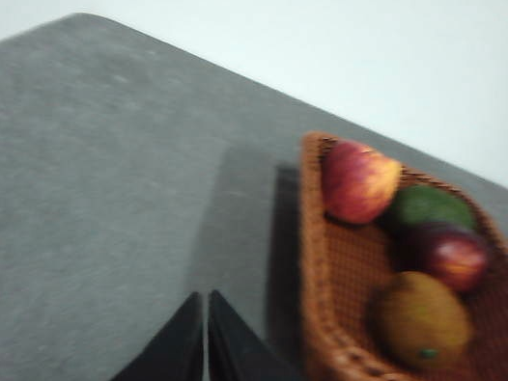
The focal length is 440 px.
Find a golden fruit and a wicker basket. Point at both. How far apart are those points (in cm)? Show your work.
Golden fruit: at (360, 176), depth ≈ 37.8 cm
Wicker basket: at (346, 265), depth ≈ 36.1 cm
Difference in the image plane ≈ 7.6 cm
Depth difference = 37.8 - 36.1 = 1.7 cm
Total distance = sqrt(difference in the image plane^2 + depth difference^2) = sqrt(7.6^2 + 1.7^2) = 7.8 cm
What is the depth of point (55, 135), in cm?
37.8
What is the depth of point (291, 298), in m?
0.32
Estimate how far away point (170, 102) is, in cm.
52.9
